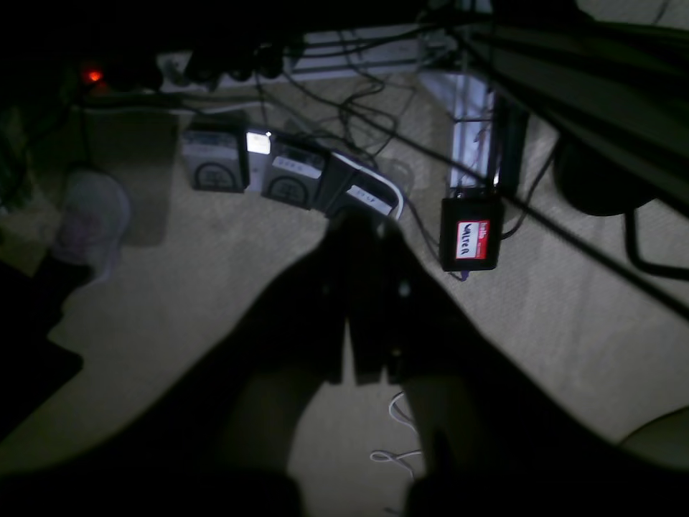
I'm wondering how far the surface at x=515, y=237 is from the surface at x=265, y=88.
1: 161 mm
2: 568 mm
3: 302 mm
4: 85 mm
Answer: 2: 568 mm
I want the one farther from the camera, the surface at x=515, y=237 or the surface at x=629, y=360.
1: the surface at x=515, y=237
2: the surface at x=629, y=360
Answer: 2: the surface at x=629, y=360
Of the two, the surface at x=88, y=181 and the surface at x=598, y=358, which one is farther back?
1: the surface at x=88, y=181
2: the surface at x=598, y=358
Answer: 2: the surface at x=598, y=358
